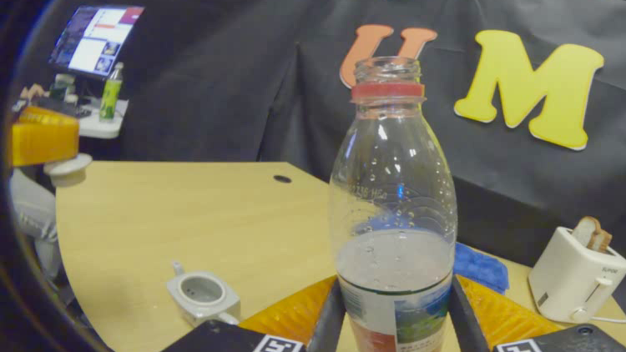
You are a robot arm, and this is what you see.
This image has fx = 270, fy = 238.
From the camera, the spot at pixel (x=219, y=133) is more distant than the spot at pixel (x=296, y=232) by 24 in.
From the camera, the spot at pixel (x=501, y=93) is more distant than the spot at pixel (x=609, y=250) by 11 in.
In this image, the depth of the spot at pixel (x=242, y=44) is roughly 41 in.
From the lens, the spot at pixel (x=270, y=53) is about 45 in away.
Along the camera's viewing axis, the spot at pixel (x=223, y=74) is 42 in out.
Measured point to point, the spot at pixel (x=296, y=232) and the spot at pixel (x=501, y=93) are 24 in apart.
